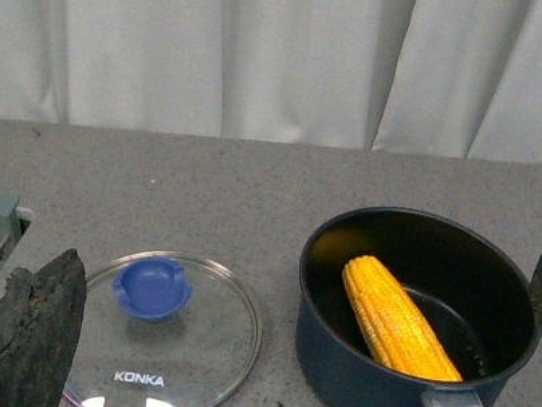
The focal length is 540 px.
Question: What's the distance from my viewpoint to the surface at (289, 87)? Tell me briefly.
Answer: The estimated depth of the surface at (289, 87) from the camera is 26.2 inches.

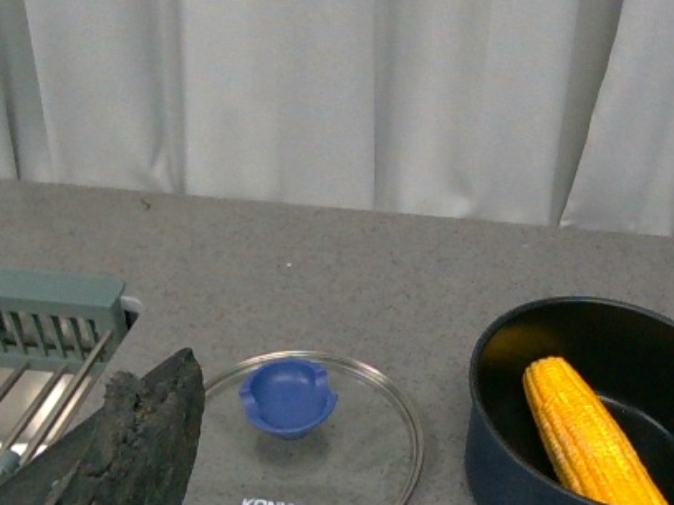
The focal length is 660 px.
Question: What's the distance from my viewpoint to the surface at (280, 262)? Tell me briefly.
Answer: The estimated depth of the surface at (280, 262) from the camera is 25.0 inches.

